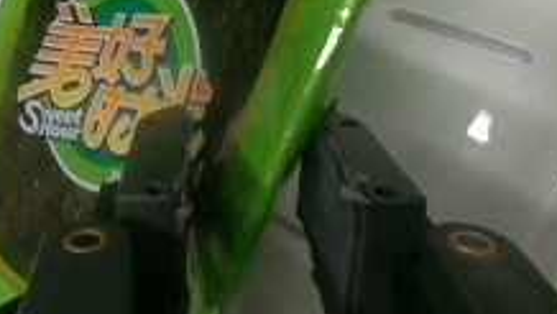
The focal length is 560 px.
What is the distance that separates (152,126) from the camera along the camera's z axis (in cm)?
9.0

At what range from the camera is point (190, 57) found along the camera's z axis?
95 mm

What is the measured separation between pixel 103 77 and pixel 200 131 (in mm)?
27

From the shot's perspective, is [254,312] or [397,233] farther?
[254,312]

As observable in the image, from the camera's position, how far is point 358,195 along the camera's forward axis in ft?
0.25

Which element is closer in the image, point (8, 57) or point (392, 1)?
point (8, 57)

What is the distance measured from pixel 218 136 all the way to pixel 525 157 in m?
0.08

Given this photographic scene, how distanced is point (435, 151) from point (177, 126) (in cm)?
7.3

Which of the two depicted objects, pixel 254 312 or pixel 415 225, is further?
pixel 254 312

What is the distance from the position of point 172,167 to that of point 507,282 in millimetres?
44

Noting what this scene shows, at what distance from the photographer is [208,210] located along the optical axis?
0.302 ft

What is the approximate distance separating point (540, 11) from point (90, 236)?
0.406 ft

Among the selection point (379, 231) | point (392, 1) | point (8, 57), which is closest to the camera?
point (379, 231)

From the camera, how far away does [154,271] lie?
0.242 feet

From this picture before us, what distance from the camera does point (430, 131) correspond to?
0.14 meters

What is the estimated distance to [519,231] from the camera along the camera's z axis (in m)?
0.13

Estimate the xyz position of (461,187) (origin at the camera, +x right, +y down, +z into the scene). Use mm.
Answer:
(41, 7, 134)

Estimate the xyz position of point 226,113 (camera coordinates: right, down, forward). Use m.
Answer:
(-0.009, -0.007, 0.091)

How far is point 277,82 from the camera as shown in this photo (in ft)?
0.28

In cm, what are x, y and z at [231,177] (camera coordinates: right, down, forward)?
(-0.8, 0.3, 9.1)

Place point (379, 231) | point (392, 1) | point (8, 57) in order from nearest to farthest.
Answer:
point (379, 231) → point (8, 57) → point (392, 1)

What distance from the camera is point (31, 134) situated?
0.393 feet
